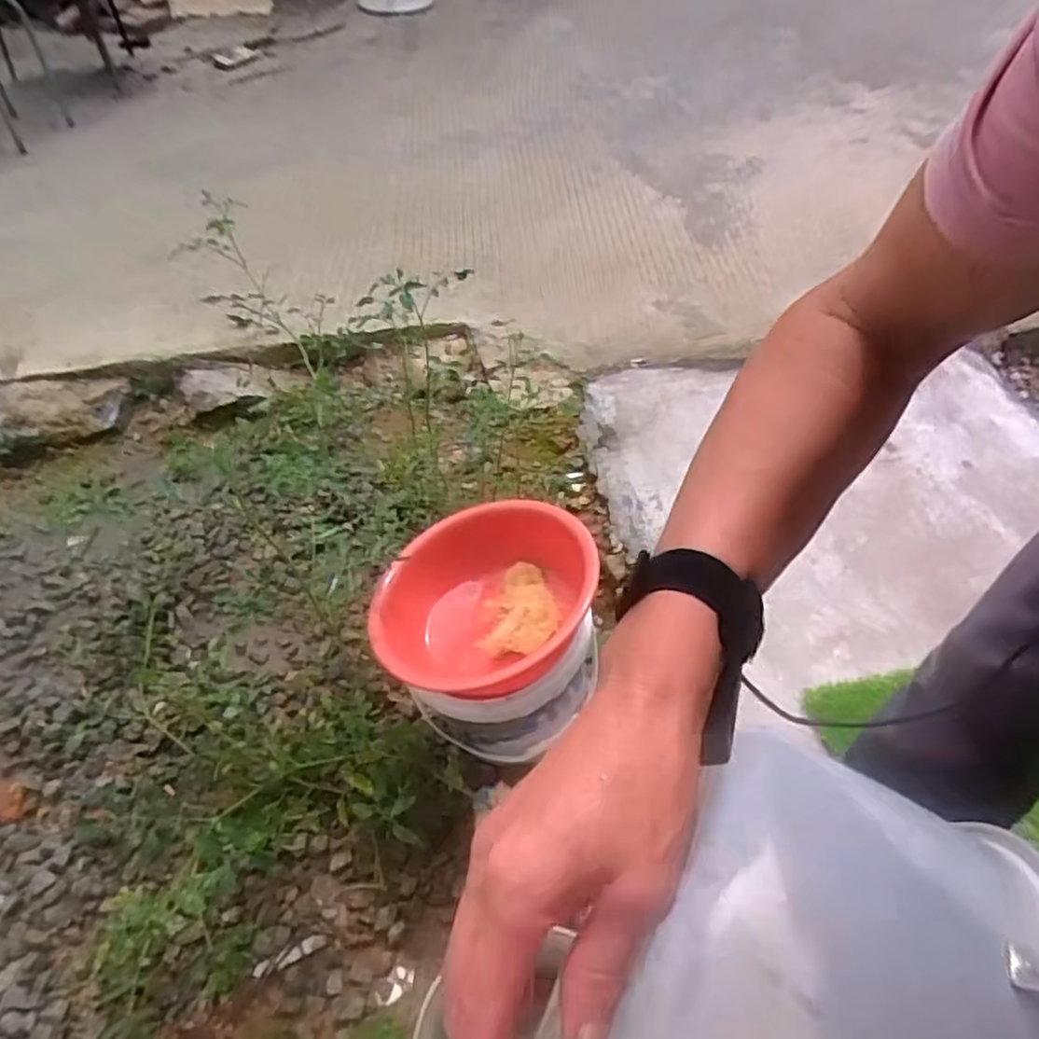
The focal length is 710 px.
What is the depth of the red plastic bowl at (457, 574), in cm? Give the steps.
Opposite edges: (371, 600), (594, 598)
True size ~ 32.3 cm
Size in pixels = sqrt((594 - 371)**2 + (600 - 598)**2) = 223 px
Depth = focal length * true size / size in pixels = 710 * 32.3 / 223 = 102.8 cm
